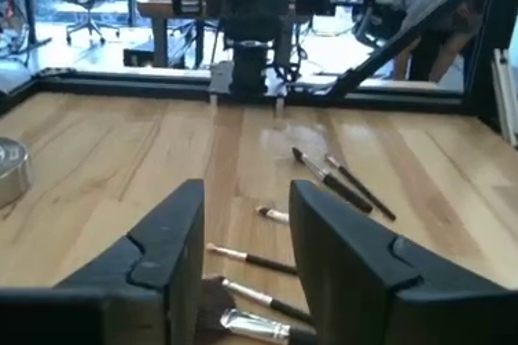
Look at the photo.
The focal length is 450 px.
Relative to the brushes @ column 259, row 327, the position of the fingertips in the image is higher.
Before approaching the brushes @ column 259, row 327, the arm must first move 23 millimeters to the right and 173 millimeters down.
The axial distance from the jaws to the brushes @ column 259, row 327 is 135 millimeters.
